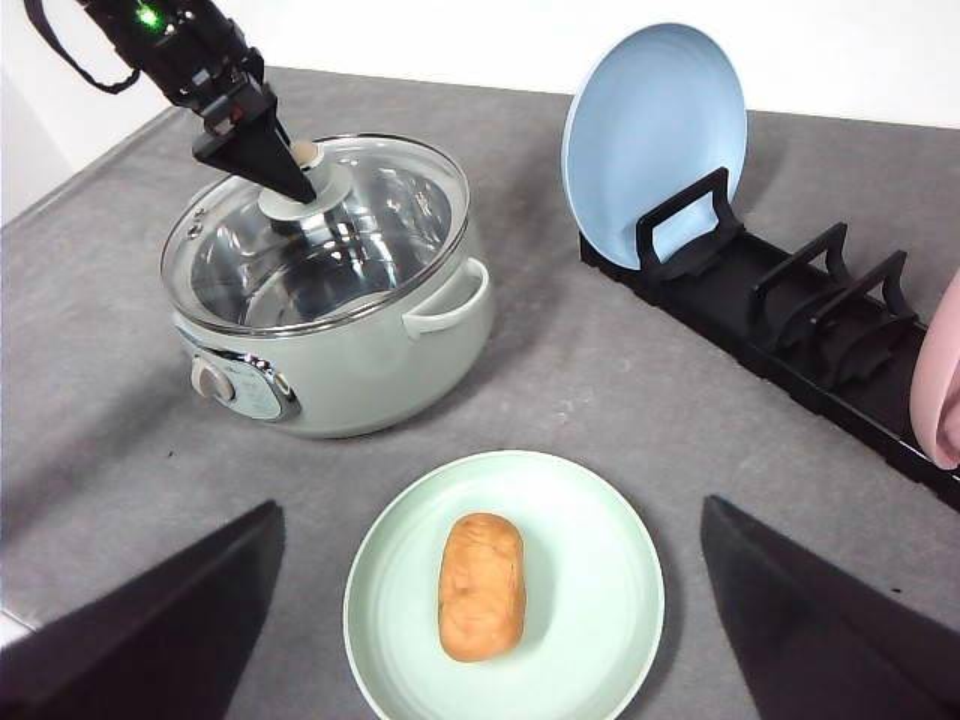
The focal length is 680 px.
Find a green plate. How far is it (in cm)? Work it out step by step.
Pixel: (581, 659)
Edge pixels: (347, 585), (662, 585)
Size in the image = 662 - 347 = 315 px
True size: about 20.0 cm
Depth = focal length * true size / size in the image = 680 * 20.0 / 315 = 43.2 cm
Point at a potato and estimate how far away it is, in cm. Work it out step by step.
Pixel: (482, 570)
Edge pixels: (482, 513), (482, 659)
Size in the image = 659 - 513 = 146 px
True size: about 8.4 cm
Depth = focal length * true size / size in the image = 680 * 8.4 / 146 = 39.1 cm
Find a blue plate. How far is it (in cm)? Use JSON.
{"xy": [657, 113], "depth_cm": 58.9}
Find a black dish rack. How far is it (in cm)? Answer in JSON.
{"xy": [791, 314], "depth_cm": 53.9}
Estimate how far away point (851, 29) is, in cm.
69.1
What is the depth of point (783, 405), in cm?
51.4
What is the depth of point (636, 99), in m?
0.574
